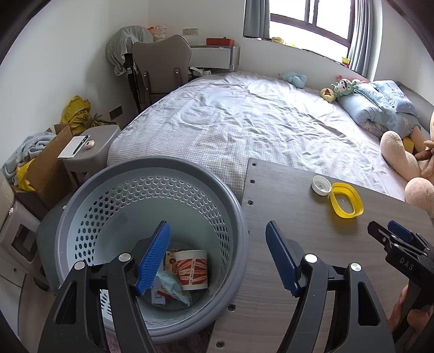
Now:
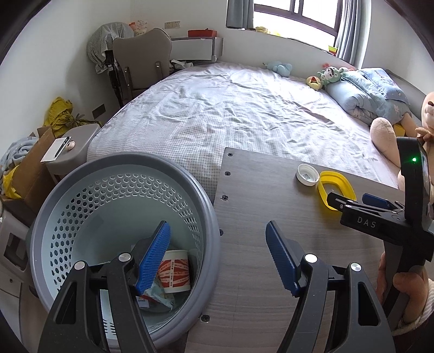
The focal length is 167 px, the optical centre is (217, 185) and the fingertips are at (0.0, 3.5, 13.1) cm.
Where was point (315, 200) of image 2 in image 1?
[327, 208]
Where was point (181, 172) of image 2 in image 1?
[212, 176]
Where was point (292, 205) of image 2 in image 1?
[306, 211]
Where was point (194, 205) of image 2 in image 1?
[224, 208]
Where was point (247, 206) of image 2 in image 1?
[269, 211]
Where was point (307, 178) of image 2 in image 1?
[321, 188]
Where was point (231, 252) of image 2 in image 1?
[255, 250]
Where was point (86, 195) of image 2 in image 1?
[114, 193]
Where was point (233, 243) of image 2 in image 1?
[257, 242]
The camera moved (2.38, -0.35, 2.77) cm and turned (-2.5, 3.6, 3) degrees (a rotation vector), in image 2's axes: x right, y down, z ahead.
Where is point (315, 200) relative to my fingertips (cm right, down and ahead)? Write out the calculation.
Same point in image 1: (327, 208)
Lens distortion: too large to triangulate
Estimated depth: about 21.7 cm
Right of the camera: about 14.5 cm
Down from the camera: about 2.3 cm
From the fingertips = (right, down, depth) - fingertips = (14.5, 2.3, 21.7) - (0.0, 3.5, 13.1) = (14.5, -1.2, 8.6) cm
Between the fingers? no
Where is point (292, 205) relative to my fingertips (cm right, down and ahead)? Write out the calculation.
Same point in image 1: (306, 211)
Lens distortion: too large to triangulate
Estimated depth: about 21.1 cm
Right of the camera: about 10.1 cm
Down from the camera: about 2.7 cm
From the fingertips = (right, down, depth) - fingertips = (10.1, 2.7, 21.1) - (0.0, 3.5, 13.1) = (10.1, -0.8, 8.0) cm
Between the fingers? no
